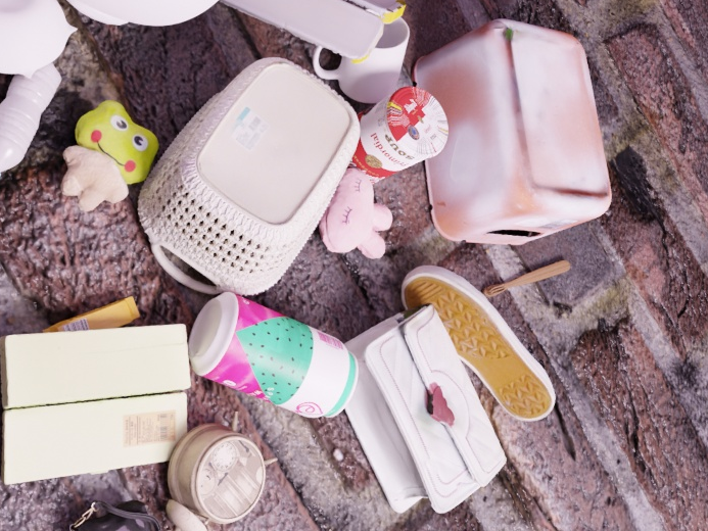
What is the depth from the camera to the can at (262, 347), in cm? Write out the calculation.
Edges: (193, 325), (354, 388)
Physical span parallel to the image plane ≈ 17.9 cm
Span in the image = √((354 − 193)² + (388 − 325)²) = 173 px
Focal length ≈ 940 px
Depth = focal length × physical span ÷ span in the image = 940 × 17.9 ÷ 173 = 97.3 cm
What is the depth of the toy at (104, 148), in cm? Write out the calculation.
Edges: (133, 120), (63, 195)
Physical span parallel to the image plane ≈ 10.6 cm
Span in the image = √((133 − 63)² + (195 − 120)²) = 103 px
Depth = focal length × physical span ÷ span in the image = 940 × 10.6 ÷ 103 = 96.7 cm
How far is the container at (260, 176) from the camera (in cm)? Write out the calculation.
Edges: (318, 78), (177, 281)
Physical span parallel to the image plane ≈ 26.3 cm
Span in the image = √((318 − 177)² + (281 − 78)²) = 247 px
Depth = focal length × physical span ÷ span in the image = 940 × 26.3 ÷ 247 = 100.1 cm
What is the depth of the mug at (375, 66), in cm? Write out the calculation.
Edges: (313, 70), (410, 36)
Physical span parallel to the image plane ≈ 12.5 cm
Span in the image = √((410 − 313)² + (70 − 36)²) = 103 px
Depth = focal length × physical span ÷ span in the image = 940 × 12.5 ÷ 103 = 114.1 cm
